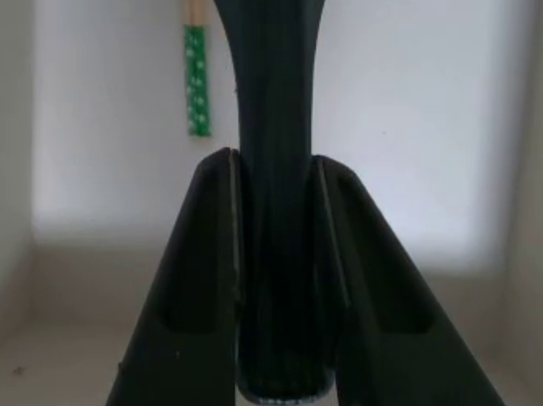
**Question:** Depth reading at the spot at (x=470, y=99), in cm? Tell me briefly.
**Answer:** Estimated at 36.3 cm.

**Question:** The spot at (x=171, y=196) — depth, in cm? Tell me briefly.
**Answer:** Its depth is about 37.1 cm.

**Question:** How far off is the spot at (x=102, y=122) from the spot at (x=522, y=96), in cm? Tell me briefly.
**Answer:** About 28.0 cm, straight-line.

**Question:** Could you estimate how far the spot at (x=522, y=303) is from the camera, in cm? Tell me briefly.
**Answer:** Estimated at 33.8 cm.

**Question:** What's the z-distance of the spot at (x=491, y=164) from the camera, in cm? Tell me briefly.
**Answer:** The spot at (x=491, y=164) sits about 36.8 cm away.

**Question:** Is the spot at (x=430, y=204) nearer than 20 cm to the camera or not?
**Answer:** No

